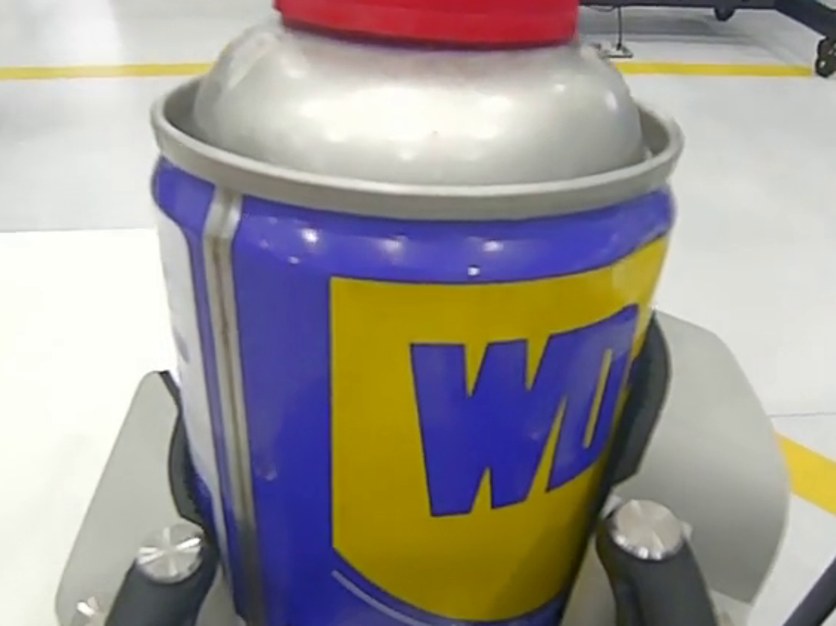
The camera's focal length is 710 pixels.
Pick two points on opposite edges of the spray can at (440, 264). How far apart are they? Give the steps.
Real size: about 5.4 cm
Opposite edges: (164, 270), (661, 260)
Size in the image = sqrt((661 - 164)^2 + (270 - 260)^2) = 497 px
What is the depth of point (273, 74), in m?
0.073
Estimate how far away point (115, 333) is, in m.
0.284
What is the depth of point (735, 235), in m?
1.472
